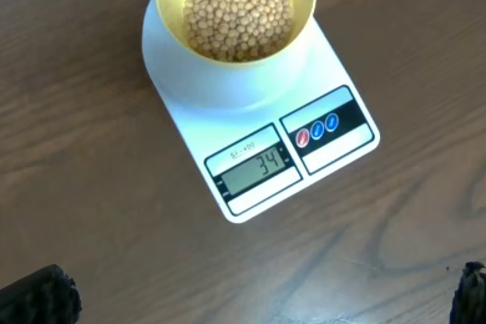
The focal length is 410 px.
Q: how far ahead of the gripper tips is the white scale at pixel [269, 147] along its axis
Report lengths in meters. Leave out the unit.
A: 0.240
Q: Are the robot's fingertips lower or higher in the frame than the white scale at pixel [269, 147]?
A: lower
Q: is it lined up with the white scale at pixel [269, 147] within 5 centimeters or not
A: nope
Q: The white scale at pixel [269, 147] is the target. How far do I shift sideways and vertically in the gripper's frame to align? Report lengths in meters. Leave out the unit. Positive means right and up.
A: (0.001, -0.076)
